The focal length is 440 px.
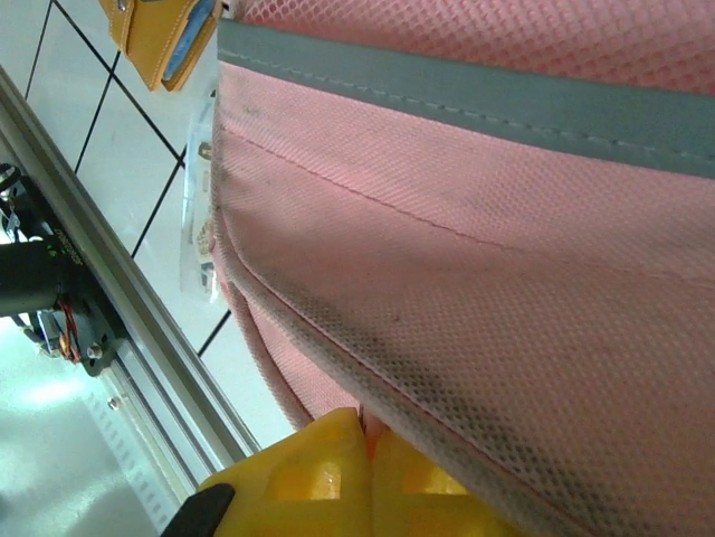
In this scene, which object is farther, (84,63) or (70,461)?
(70,461)

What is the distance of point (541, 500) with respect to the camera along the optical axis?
0.188ft

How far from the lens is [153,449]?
373 millimetres

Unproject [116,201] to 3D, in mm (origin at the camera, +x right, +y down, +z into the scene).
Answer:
(-192, -57, 350)

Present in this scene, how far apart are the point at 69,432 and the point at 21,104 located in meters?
0.33

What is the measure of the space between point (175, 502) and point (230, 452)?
0.321 ft

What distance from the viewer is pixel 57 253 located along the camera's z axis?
0.39 meters

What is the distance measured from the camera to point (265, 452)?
0.07 meters

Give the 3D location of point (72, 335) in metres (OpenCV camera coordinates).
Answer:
(-0.256, 0.055, 0.393)

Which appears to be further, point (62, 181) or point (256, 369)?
point (62, 181)

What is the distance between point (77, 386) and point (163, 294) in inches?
7.24

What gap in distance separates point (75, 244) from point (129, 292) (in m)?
0.09

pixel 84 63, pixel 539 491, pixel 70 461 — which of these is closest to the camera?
pixel 539 491

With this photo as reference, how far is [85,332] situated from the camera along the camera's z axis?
1.262ft

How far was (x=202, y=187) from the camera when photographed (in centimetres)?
28.6

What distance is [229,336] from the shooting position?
11.92 inches

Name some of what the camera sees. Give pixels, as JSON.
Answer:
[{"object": "backpack", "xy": [469, 247]}]

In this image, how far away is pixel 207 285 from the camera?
307 mm
